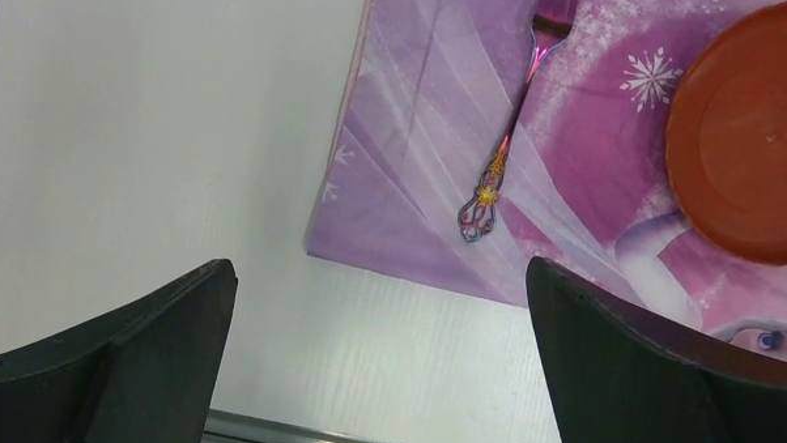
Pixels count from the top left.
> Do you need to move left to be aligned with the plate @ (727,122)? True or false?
False.
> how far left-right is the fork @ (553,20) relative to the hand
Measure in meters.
right by 0.119
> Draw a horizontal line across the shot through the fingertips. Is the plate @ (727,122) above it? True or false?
True.
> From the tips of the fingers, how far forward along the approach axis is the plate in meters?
0.192
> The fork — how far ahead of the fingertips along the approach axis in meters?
0.242
